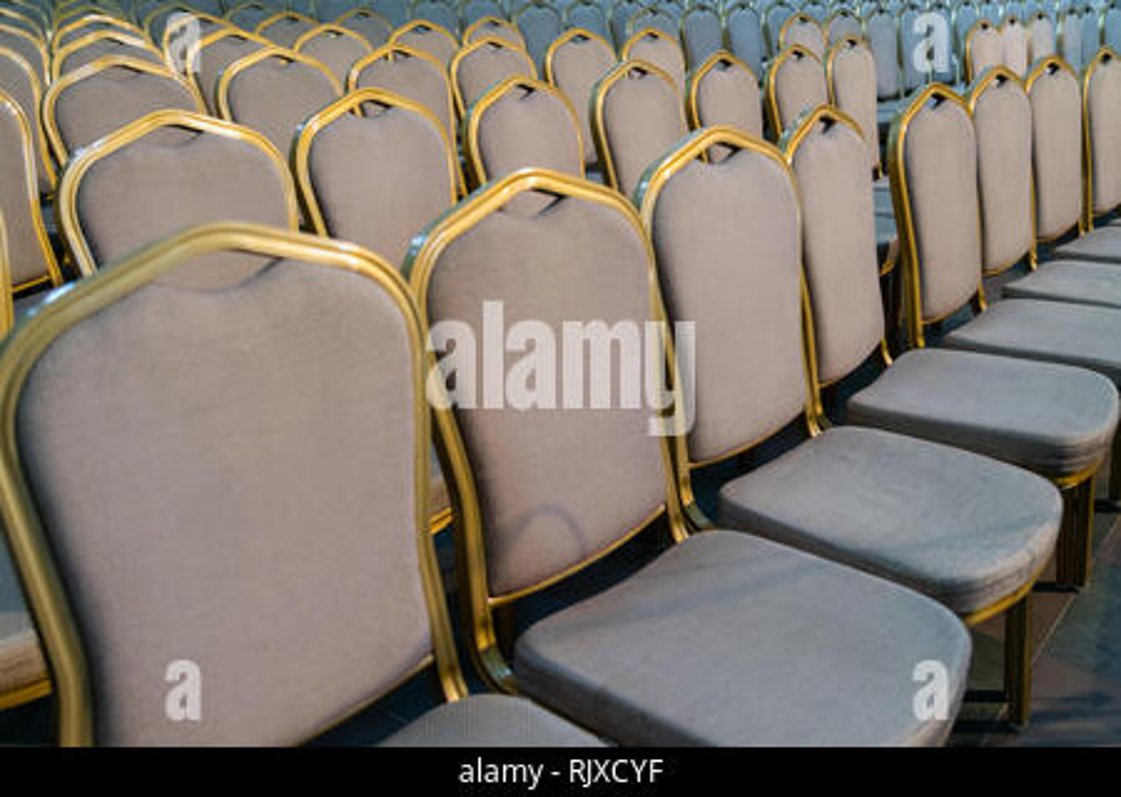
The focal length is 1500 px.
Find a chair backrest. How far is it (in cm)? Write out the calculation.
Position in the image: (551, 434)
Endpoints: (491, 643), (536, 170)
Apparent size = sqrt((536 - 491)^2 + (643 - 170)^2) = 475 px
Real size: about 52.8 cm
Depth = focal length * real size / apparent size = 1500 * 52.8 / 475 = 166.7 cm
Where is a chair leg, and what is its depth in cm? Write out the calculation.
Position in the image: (1017, 661)
Endpoints: (1017, 726), (1020, 601)
Apparent size = sqrt((1020 - 1017)^2 + (726 - 601)^2) = 125 px
Real size: about 15.7 cm
Depth = focal length * real size / apparent size = 1500 * 15.7 / 125 = 188.4 cm
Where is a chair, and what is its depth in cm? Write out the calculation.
Position in the image: (785, 382)
Endpoints: (686, 148), (1025, 721)
Apparent size = sqrt((1025 - 686)^2 + (721 - 148)^2) = 666 px
Real size: about 85.1 cm
Depth = focal length * real size / apparent size = 1500 * 85.1 / 666 = 191.7 cm
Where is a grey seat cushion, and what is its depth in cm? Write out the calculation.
Position in the image: (743, 651)
Endpoints: (519, 651), (967, 651)
Apparent size = 967 - 519 = 448 px
Real size: about 48.2 cm
Depth = focal length * real size / apparent size = 1500 * 48.2 / 448 = 161.4 cm
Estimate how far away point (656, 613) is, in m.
1.68
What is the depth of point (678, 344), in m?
1.87
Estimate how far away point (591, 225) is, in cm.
169.4
